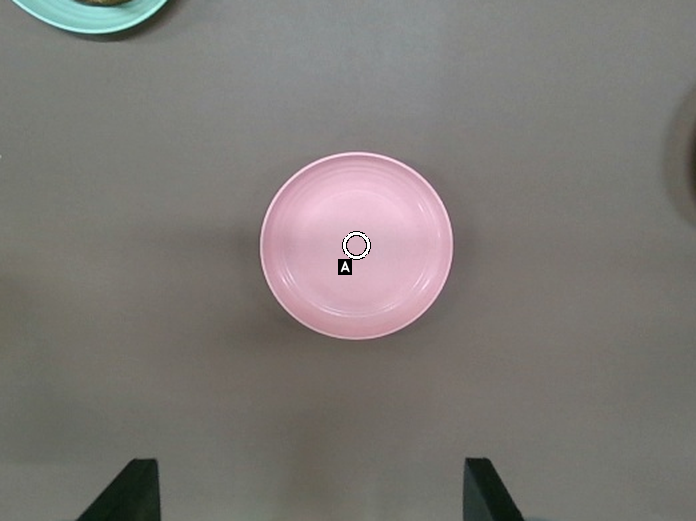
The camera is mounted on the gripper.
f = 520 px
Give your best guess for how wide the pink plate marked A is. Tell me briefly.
Roughly 20 centimetres.
